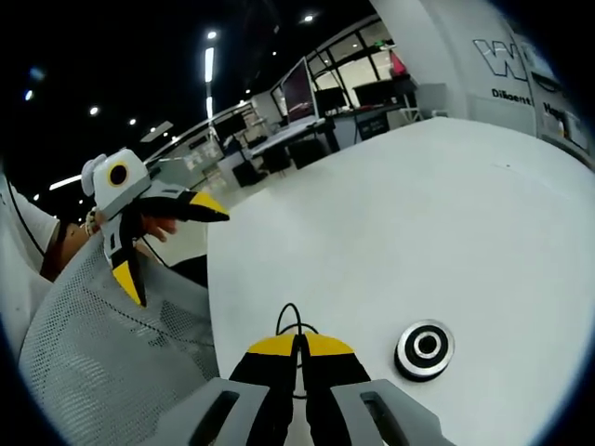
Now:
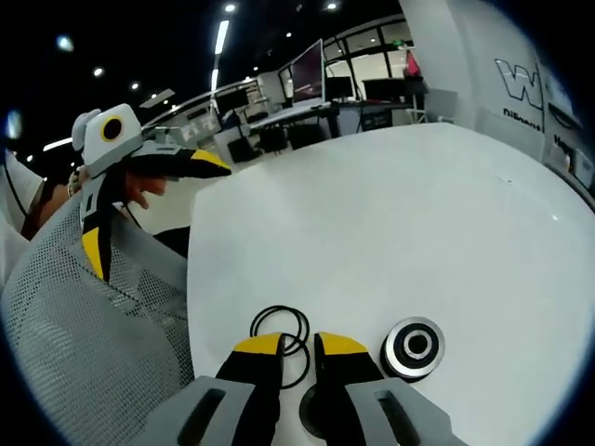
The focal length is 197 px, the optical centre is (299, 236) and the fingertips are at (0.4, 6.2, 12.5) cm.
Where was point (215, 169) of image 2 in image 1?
[213, 214]
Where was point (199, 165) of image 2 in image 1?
[198, 210]
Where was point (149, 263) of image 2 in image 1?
[169, 294]
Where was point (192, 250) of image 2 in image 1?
[211, 278]
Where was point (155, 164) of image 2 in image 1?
[162, 207]
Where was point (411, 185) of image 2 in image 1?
[410, 190]
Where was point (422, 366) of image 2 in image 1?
[432, 365]
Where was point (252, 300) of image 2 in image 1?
[269, 318]
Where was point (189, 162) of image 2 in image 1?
[189, 206]
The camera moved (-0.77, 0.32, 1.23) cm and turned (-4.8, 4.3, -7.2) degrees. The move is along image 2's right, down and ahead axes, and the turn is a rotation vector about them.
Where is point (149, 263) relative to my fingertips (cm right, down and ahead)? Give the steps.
Match in image 1: (169, 294)
Lens distortion: too large to triangulate
Estimated depth ~ 19.9 cm
Right of the camera ~ -19.6 cm
Down from the camera ~ 3.5 cm
Offset = (right, down, depth) - fingertips = (-19.6, 3.5, 19.9) - (0.4, 6.2, 12.5) = (-20.0, -2.7, 7.4) cm
Between the fingers? no
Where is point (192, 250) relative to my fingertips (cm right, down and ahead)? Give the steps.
Match in image 1: (211, 278)
Lens distortion: too large to triangulate
Estimated depth ~ 25.5 cm
Right of the camera ~ -15.5 cm
Down from the camera ~ 2.1 cm
Offset = (right, down, depth) - fingertips = (-15.5, 2.1, 25.5) - (0.4, 6.2, 12.5) = (-15.9, -4.1, 13.0) cm
Between the fingers? no
